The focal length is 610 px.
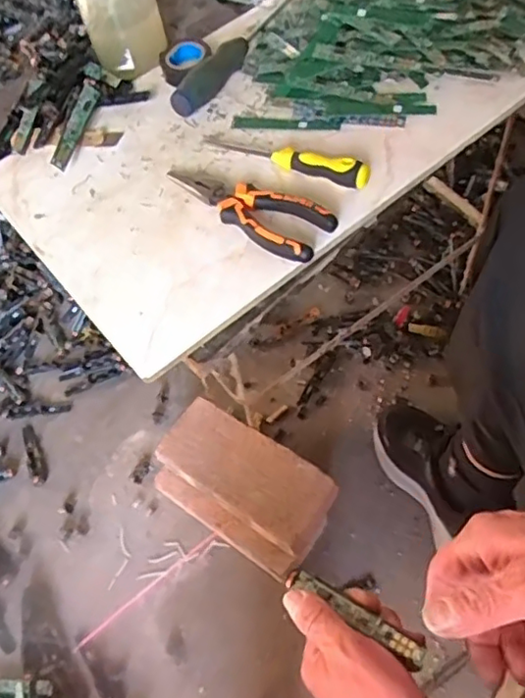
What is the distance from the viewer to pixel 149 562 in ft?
2.640

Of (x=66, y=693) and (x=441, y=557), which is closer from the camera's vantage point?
(x=441, y=557)

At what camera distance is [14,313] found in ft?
3.266

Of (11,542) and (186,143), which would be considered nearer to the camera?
(186,143)

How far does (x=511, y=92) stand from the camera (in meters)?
0.529

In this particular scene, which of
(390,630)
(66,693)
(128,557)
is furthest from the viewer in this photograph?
(128,557)

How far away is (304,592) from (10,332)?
0.752 metres

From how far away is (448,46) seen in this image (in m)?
0.540

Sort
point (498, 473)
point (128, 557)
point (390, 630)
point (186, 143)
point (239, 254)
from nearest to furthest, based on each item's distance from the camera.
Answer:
point (390, 630) → point (239, 254) → point (186, 143) → point (498, 473) → point (128, 557)

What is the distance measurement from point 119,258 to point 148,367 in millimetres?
107

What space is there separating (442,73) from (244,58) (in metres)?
0.187

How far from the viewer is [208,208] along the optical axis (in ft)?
1.677

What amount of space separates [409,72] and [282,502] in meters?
0.482

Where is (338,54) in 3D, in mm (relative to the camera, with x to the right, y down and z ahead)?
(68, -265, 554)

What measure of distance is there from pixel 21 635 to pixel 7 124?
23.76 inches

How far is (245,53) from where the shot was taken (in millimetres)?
594

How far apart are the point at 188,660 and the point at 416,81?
682 millimetres

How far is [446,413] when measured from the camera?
0.872 meters

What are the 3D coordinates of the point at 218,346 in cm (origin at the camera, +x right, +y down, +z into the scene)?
(-3.4, -0.2, 46.5)

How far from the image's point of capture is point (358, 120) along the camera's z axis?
541mm

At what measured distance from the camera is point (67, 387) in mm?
945

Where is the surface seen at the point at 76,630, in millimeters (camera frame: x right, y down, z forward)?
(-233, 353, 760)

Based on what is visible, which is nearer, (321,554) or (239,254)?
(239,254)
